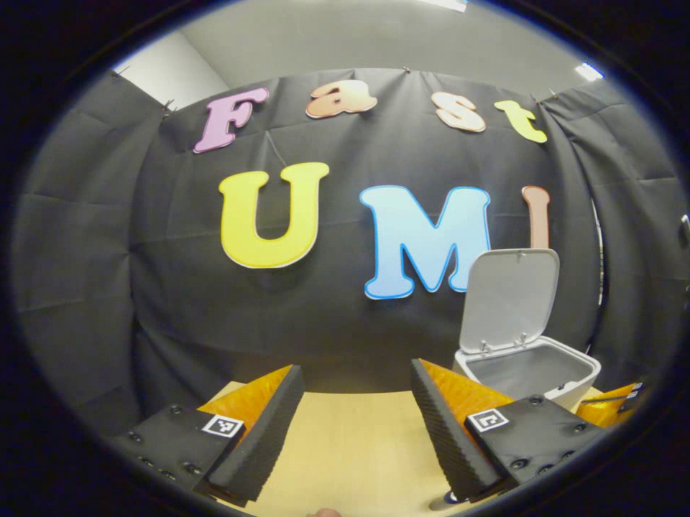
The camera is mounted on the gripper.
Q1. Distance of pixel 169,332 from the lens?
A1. Roughly 62.6 cm from the viewpoint.

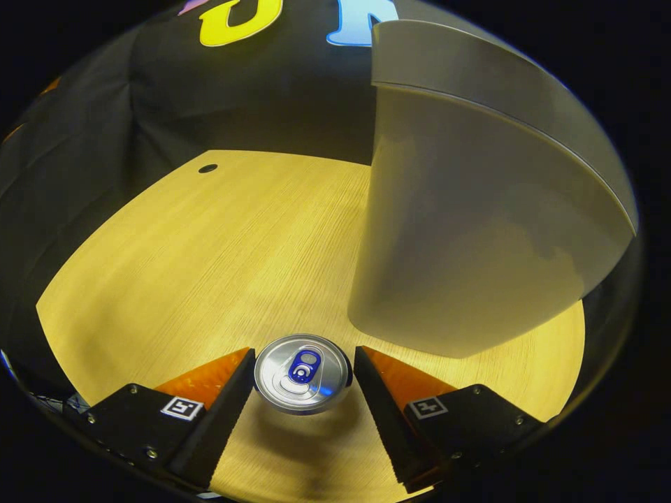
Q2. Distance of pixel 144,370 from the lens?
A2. Roughly 15.9 cm from the viewpoint.

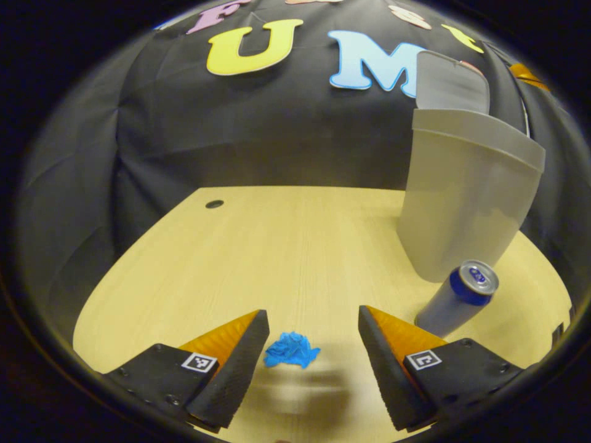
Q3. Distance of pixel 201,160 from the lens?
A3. Roughly 63.1 cm from the viewpoint.

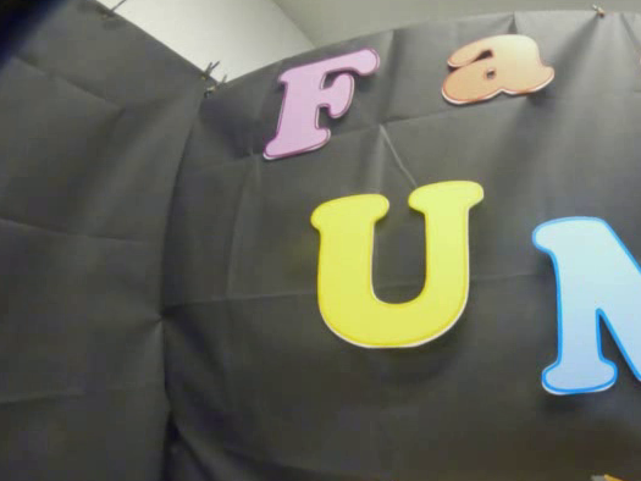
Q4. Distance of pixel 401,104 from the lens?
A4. Roughly 79.8 cm from the viewpoint.

